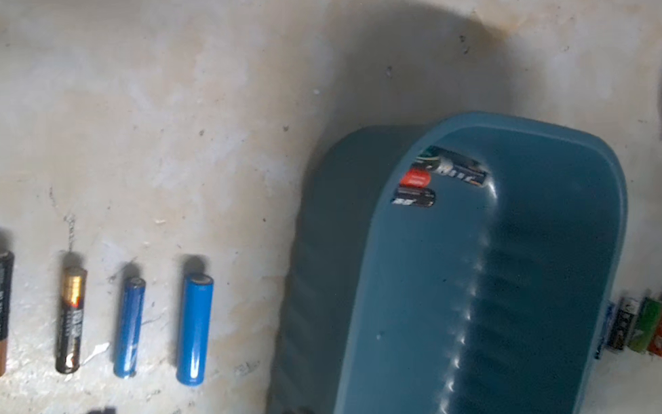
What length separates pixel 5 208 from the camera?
6.20 inches

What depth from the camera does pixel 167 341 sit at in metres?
0.21

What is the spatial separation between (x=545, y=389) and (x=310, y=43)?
225 mm

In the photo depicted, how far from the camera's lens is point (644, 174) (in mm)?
416

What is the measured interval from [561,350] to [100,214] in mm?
258

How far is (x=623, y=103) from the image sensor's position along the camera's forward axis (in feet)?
1.25

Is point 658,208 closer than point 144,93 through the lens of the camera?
No

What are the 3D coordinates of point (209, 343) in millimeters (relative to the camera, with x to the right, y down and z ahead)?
(-63, 65, 227)

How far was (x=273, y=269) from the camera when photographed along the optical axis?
0.785 feet

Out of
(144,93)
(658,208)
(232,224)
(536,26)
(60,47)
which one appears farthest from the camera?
(658,208)

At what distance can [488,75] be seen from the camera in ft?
0.97

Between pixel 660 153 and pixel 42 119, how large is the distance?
1.454 feet

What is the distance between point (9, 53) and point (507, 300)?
0.987ft

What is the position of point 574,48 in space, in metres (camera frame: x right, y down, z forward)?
(0.149, -0.097, 0.338)

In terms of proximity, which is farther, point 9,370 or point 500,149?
point 500,149

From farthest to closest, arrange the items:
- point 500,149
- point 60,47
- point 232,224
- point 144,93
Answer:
point 500,149 → point 232,224 → point 144,93 → point 60,47

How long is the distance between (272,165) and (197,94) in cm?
5.1

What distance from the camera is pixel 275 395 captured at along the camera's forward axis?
24.2cm

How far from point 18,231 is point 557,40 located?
0.33 meters

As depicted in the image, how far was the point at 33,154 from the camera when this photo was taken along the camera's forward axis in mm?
159

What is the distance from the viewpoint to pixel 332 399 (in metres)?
0.19

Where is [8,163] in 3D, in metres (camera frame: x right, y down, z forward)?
(-0.127, -0.015, 0.154)

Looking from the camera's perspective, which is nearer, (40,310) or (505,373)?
(40,310)
